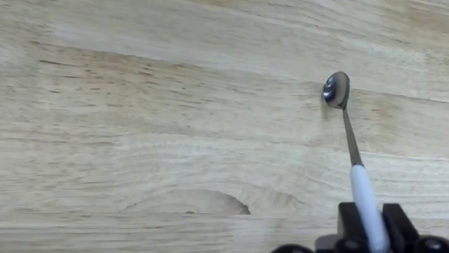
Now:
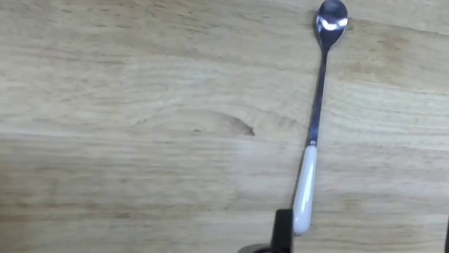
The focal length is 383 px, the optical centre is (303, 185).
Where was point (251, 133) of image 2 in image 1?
[246, 212]
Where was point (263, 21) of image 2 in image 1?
[258, 94]
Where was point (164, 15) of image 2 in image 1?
[156, 92]
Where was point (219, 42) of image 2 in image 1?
[212, 117]
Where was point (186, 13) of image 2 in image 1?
[179, 89]
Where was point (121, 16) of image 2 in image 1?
[111, 95]
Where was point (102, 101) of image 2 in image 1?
[89, 186]
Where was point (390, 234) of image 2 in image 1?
out of view
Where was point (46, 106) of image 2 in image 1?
[27, 194]
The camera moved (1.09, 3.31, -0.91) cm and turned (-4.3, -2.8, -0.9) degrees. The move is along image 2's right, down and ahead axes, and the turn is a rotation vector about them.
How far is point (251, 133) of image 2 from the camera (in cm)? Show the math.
In image 1: (246, 212)
Lens distortion: small
Without the rotation = (246, 212) rotated by (4.3, 2.8, 0.9) degrees = (265, 182)
Disparity in y = 182 - 133 = 49 px
Pixels from centre = 182 - 185 = -3 px
Depth = (focal length * move down - pixels from centre * move ahead) / disparity = (383 * 3.31 - (-3) * (-0.91)) / 49 = (1267.73 - 2.73) / 49 = 1265 / 49 = 25.8 cm
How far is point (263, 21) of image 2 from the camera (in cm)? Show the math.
In image 1: (258, 94)
Lens distortion: small
Without the rotation = (258, 94) rotated by (4.3, 2.8, 0.9) degrees = (278, 63)
Disparity in y = 63 - 21 = 42 px
Pixels from centre = 63 - 185 = -122 px
Depth = (focal length * move down - pixels from centre * move ahead) / disparity = (383 * 3.31 - (-122) * (-0.91)) / 42 = (1267.73 - 111.02) / 42 = 1156.71 / 42 = 27.5 cm
